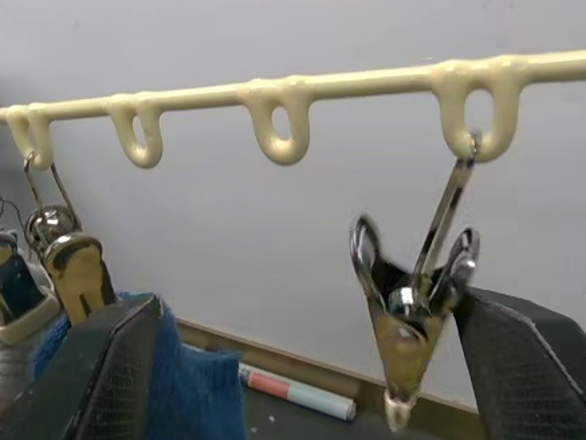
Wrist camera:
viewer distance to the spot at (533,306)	8.7 cm.
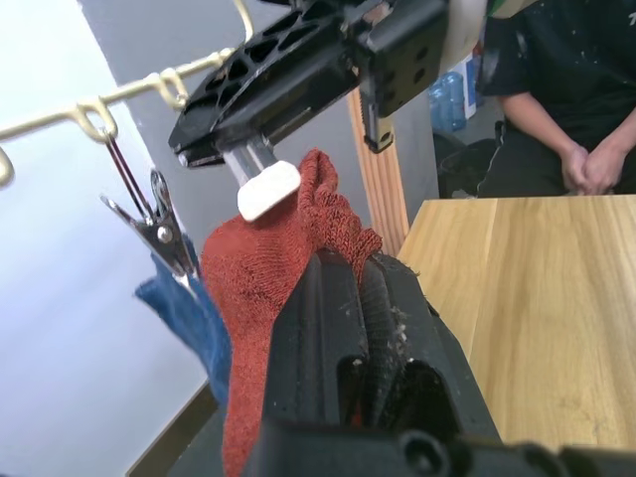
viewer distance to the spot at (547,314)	34.8 cm.
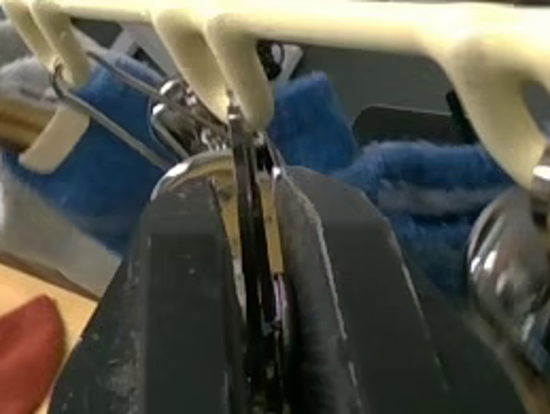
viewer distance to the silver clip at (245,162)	9.7 cm.
